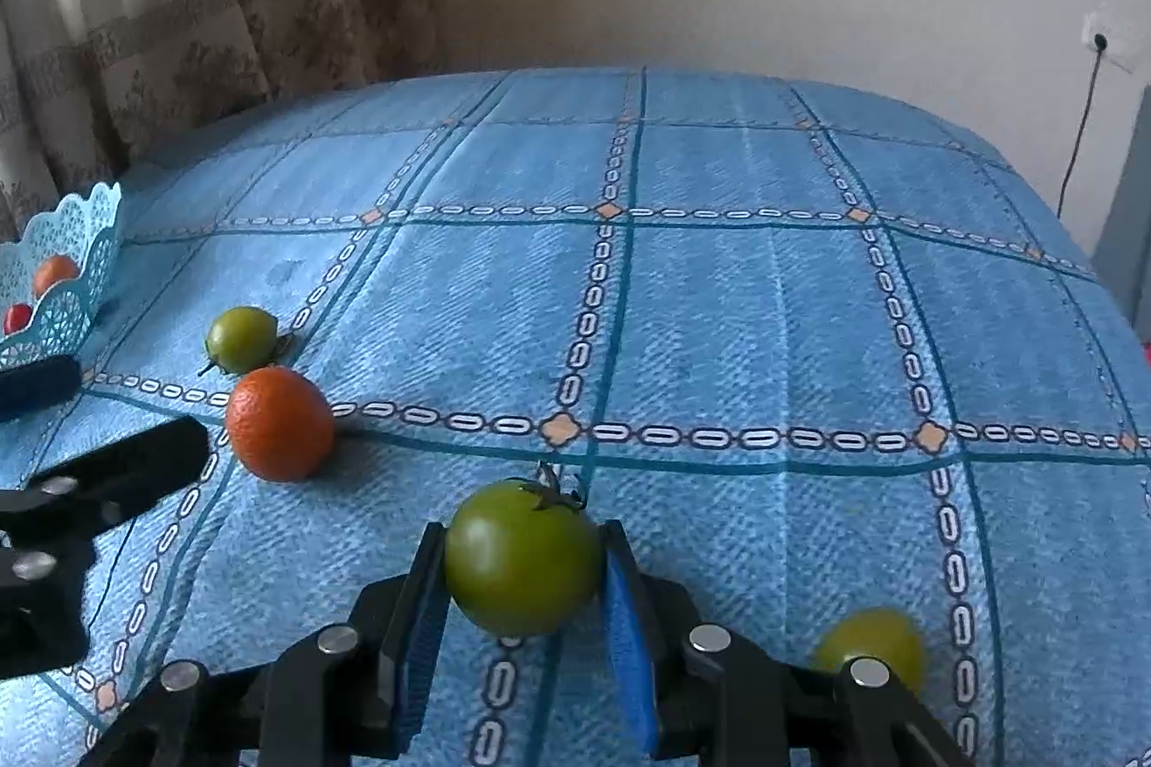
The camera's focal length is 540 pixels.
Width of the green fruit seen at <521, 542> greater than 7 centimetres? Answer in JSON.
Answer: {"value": false}
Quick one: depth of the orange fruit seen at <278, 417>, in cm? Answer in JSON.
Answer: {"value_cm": 15.1}
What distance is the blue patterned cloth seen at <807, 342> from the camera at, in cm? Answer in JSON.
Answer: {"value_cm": 17.7}
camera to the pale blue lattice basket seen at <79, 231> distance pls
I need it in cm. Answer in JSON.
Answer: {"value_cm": 28.6}
